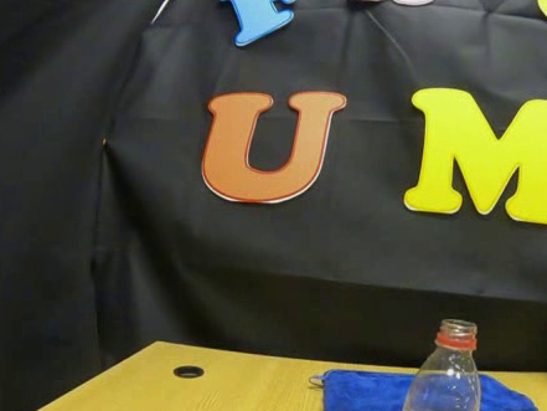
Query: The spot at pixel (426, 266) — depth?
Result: That's 645 millimetres.
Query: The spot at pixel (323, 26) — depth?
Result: That's 821 millimetres.
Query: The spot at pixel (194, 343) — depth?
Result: That's 784 millimetres.
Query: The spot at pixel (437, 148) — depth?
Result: That's 675 millimetres.
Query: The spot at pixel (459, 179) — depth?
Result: That's 657 millimetres.
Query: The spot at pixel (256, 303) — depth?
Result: That's 741 millimetres.
